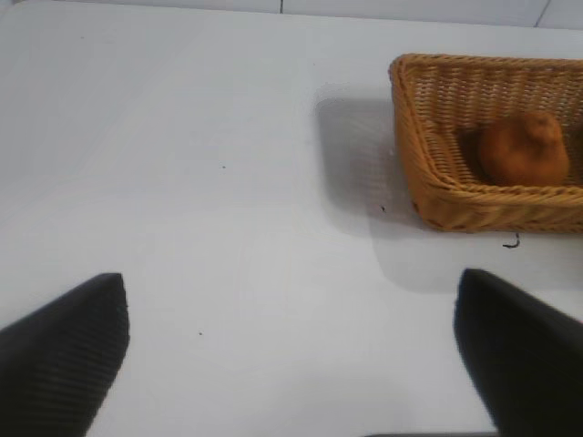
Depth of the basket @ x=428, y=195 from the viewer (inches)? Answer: 15.5 in
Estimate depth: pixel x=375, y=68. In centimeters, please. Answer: 60.0 cm
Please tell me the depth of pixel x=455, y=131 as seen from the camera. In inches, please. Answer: 20.8 in
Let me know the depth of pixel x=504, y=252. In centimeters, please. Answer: 43.2 cm
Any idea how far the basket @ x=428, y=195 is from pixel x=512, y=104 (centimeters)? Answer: 20.5 cm
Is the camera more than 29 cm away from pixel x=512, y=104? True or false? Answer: True
